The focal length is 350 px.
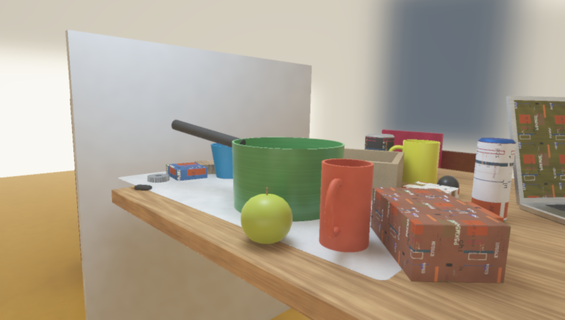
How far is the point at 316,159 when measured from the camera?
538 millimetres

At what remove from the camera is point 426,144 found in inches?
32.17

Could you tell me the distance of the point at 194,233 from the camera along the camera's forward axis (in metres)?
0.494

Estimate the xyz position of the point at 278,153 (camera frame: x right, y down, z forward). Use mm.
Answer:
(-6, -11, 528)

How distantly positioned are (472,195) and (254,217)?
15.19 inches

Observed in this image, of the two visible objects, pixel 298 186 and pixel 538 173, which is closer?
pixel 298 186

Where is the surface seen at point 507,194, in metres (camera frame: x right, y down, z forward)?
(0.358, 0.055, 0.554)

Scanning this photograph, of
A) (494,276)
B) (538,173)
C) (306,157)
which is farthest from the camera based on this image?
(538,173)

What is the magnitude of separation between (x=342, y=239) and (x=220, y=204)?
0.274 meters

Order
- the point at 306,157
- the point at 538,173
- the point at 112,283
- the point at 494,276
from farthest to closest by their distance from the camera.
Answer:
the point at 112,283
the point at 538,173
the point at 306,157
the point at 494,276

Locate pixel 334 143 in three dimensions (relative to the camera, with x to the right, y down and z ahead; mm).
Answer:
(98, -32, 665)

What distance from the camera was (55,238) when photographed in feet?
7.269

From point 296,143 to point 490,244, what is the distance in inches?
16.67

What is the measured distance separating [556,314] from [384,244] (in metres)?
0.184

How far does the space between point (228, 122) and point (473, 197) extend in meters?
0.784

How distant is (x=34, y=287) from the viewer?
64.28 inches

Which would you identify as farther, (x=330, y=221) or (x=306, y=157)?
(x=306, y=157)

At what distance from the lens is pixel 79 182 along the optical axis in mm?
865

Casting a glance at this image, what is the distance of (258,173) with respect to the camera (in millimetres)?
544

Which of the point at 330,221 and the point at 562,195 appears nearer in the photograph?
the point at 330,221

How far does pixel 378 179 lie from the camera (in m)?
0.676

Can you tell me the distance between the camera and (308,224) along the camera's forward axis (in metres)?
0.536

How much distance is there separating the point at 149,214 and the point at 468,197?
626mm
